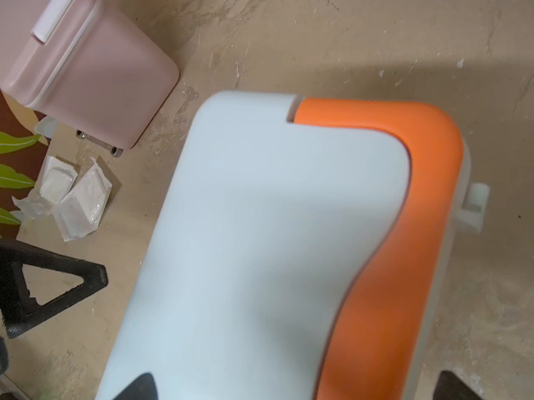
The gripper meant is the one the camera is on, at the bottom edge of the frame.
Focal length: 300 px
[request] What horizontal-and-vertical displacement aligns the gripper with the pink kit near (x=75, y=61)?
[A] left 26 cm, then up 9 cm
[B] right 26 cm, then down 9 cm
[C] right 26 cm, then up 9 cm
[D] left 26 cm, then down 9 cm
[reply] A
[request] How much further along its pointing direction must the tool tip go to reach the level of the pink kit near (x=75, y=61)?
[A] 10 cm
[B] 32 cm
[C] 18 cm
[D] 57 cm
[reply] B
